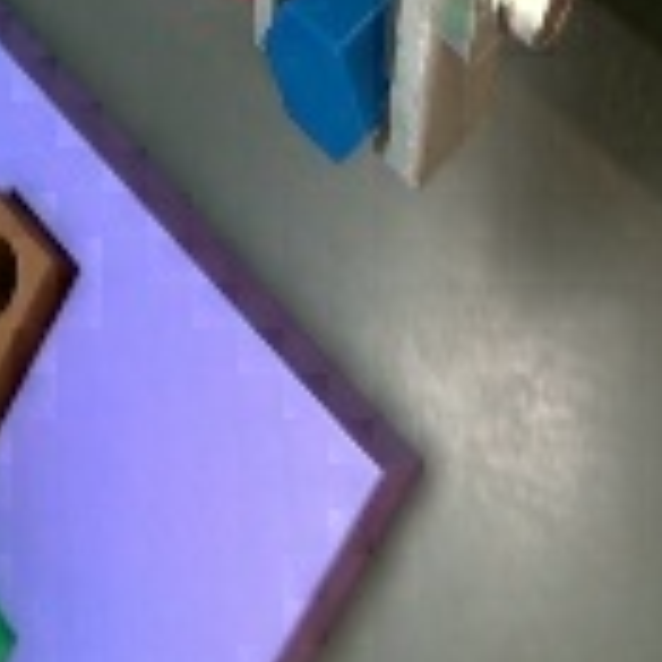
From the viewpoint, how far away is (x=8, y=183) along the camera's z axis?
27.0 centimetres

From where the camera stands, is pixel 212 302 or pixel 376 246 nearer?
pixel 212 302

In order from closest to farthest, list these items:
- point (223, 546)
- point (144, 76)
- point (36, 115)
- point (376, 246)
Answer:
point (223, 546), point (36, 115), point (376, 246), point (144, 76)

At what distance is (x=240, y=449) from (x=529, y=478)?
9.0 centimetres

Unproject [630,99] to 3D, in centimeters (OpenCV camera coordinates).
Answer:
(9.1, -5.3, 26.8)

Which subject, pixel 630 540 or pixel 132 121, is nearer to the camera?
pixel 630 540

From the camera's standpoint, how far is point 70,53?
0.330 m

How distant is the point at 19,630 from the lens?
0.857 ft

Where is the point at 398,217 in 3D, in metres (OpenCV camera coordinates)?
(0.022, -0.028, 0.288)

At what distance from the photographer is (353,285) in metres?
0.292

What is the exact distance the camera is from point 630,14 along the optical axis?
0.260 metres

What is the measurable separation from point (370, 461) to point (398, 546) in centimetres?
5.8

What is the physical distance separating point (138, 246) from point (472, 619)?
5.15 inches

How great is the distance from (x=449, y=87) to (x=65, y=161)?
0.162 m

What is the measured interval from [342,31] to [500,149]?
0.480 ft

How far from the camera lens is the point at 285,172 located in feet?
0.987

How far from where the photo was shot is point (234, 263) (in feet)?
0.946

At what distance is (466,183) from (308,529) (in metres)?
0.100

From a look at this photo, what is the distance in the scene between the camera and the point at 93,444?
25.7 centimetres

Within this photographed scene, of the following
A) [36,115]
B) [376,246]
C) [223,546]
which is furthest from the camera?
[376,246]

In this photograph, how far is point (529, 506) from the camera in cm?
27.1

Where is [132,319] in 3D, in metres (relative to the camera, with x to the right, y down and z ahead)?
(-0.057, -0.003, 0.255)
